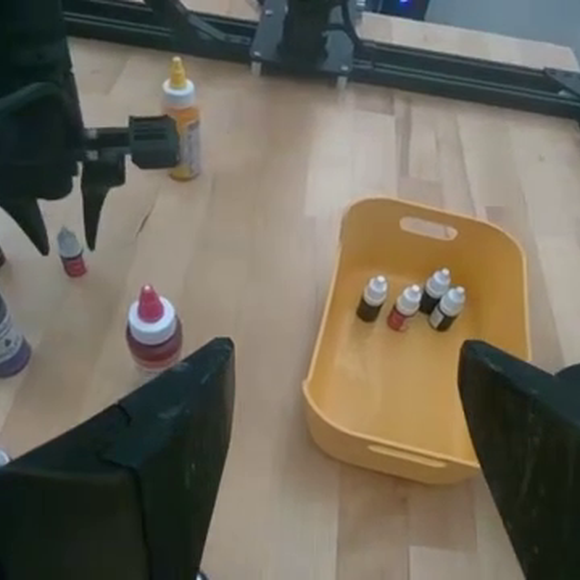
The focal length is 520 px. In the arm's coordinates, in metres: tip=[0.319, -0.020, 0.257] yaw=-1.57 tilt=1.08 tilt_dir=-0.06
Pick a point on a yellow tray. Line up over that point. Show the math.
Yellow tray: pixel (377, 356)
Where the gripper would land: below the image
Error right in the image ≈ 0.087 m
Error up in the image ≈ 0.176 m
Image right, in the arm's axes = (cos(yaw), sin(yaw)) = (cos(-1.57), sin(-1.57)) = (0.001, -1.000)
Image up, in the arm's axes = (-sin(yaw), cos(yaw)) = (1.000, 0.001)
Move = error right × image right + error up × image up = 0.087 × (0.001, -1.000) + 0.176 × (1.000, 0.001) = (0.176, -0.087) m
Goal = tip + move = (0.319, -0.020) + (0.176, -0.087) = (0.495, -0.107) m
Distance to move = √(0.176² + (-0.087)²) = 0.196 m
Already lined up (within 0.02 m)? 0.196 ≥ 0.02, so no
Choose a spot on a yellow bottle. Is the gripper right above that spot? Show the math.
Yellow bottle: pixel (179, 91)
Where the gripper would land: below the image
Error right in the image ≈ -0.095 m
Error up in the image ≈ 0.368 m
Image right, in the arm's axes = (cos(yaw), sin(yaw)) = (cos(-1.57), sin(-1.57)) = (0.001, -1.000)
Image up, in the arm's axes = (-sin(yaw), cos(yaw)) = (1.000, 0.001)
Move = error right × image right + error up × image up = -0.095 × (0.001, -1.000) + 0.368 × (1.000, 0.001) = (0.368, 0.095) m
Goal = tip + move = (0.319, -0.020) + (0.368, 0.095) = (0.687, 0.075) m
Distance to move = √(0.368² + 0.095²) = 0.380 m
Lined up (within 0.02 m)? 0.380 ≥ 0.02, so no
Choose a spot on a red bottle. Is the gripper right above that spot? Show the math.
Red bottle: pixel (155, 324)
Where the gripper would land: below the image
Error right in the image ≈ -0.074 m
Error up in the image ≈ 0.126 m
Image right, in the arm's axes = (cos(yaw), sin(yaw)) = (cos(-1.57), sin(-1.57)) = (0.001, -1.000)
Image up, in the arm's axes = (-sin(yaw), cos(yaw)) = (1.000, 0.001)
Move = error right × image right + error up × image up = -0.074 × (0.001, -1.000) + 0.126 × (1.000, 0.001) = (0.126, 0.074) m
Goal = tip + move = (0.319, -0.020) + (0.126, 0.074) = (0.445, 0.054) m
Distance to move = √(0.126² + 0.074²) = 0.146 m
Lined up (within 0.02 m)? 0.146 ≥ 0.02, so no
